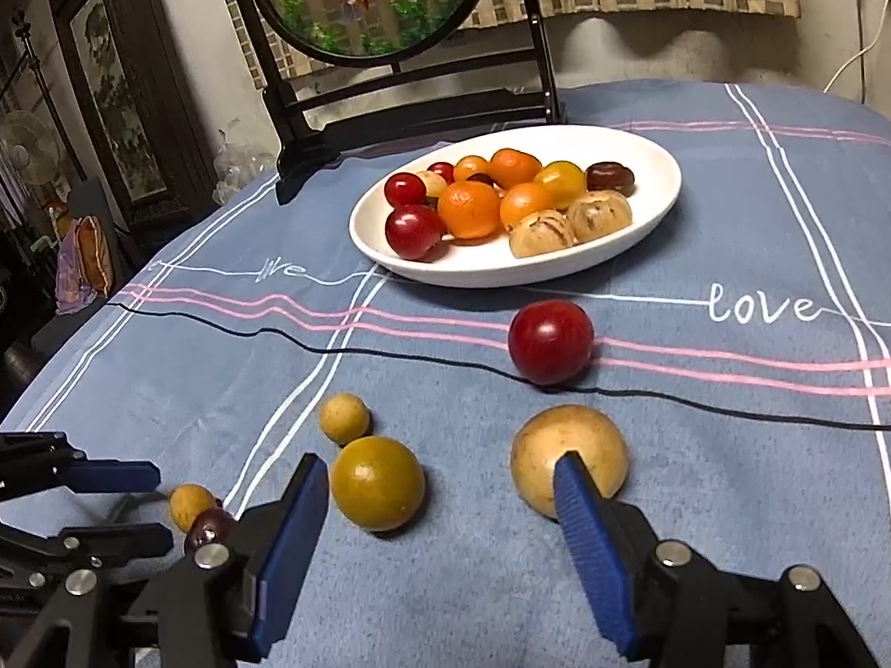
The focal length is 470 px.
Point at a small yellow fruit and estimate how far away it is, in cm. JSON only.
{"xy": [344, 418], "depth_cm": 22.4}
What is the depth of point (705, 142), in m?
0.366
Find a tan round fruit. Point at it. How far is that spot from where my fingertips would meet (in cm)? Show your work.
Where the fingertips would meet: at (447, 473), depth ≈ 12.9 cm
Tan round fruit: at (554, 432), depth ≈ 17.1 cm
Ahead = object depth - fingertip depth = 17.1 - 12.9 = 4.2 cm
Right of the fingertips ≈ 4.0 cm
Down from the fingertips ≈ -0.3 cm
Total distance = √(ahead² + right² + down²) = √(4.2² + 4.0² + (-0.3)²) = 5.8 cm
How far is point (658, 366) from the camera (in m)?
0.213
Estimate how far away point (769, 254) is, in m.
0.241
